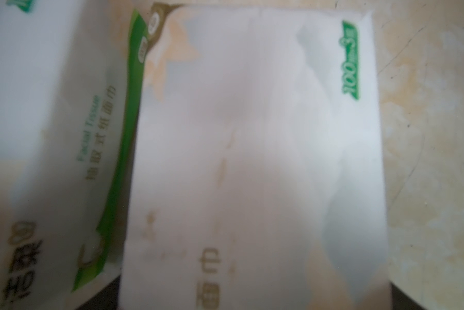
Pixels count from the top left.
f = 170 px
[INFO] wrist-cam vertical offset from the gripper's centerline to the twin pack at pixel (53,107): 0.074 m up
[INFO] sideways offset of the twin pack at pixel (53,107) from fingertips: 0.070 m left
[INFO] the twin pack at pixel (53,107) depth value: 0.061 m
